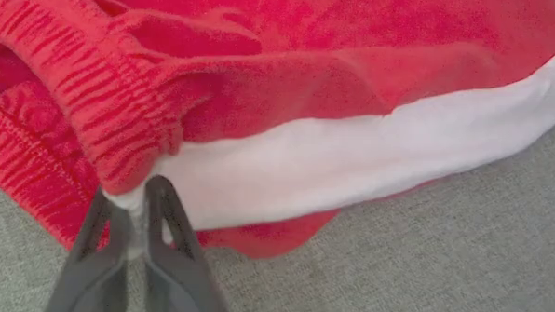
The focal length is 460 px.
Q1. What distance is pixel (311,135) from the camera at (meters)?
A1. 0.163 m.

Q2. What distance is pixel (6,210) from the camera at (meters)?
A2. 0.132 m.

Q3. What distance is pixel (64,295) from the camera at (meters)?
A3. 0.067 m.

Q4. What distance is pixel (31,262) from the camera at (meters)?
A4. 0.128 m.

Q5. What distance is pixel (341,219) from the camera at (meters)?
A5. 0.177 m.

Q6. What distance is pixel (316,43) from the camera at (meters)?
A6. 0.198 m.

